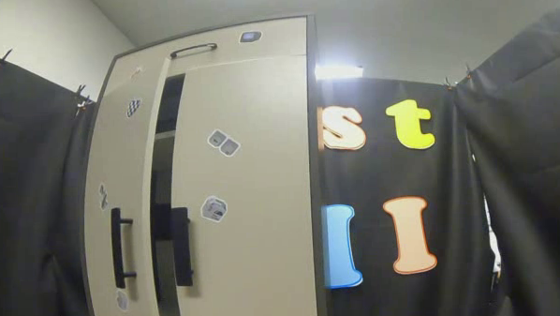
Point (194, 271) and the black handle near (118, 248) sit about 16.3 cm from each other.
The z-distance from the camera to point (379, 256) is 86.2 cm.
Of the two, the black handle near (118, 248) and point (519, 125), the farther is point (519, 125).
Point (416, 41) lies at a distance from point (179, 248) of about 164.2 cm.
